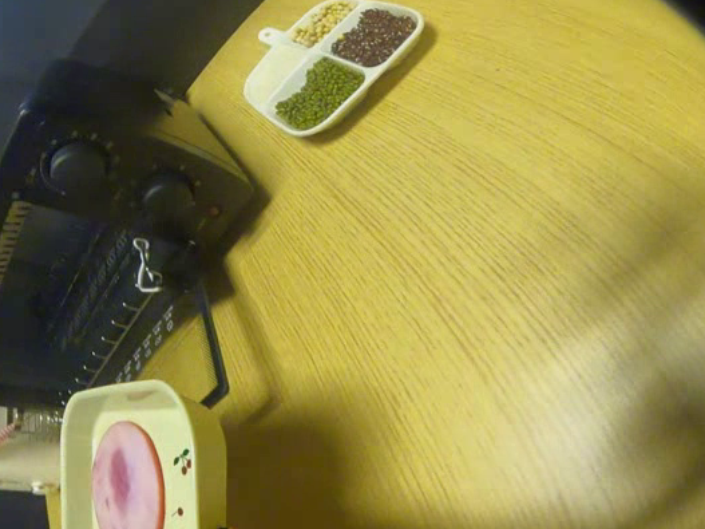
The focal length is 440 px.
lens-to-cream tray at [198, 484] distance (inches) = 4.4
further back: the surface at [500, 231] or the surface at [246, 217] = surface at [246, 217]
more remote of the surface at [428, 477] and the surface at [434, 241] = surface at [434, 241]
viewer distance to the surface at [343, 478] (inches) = 7.9
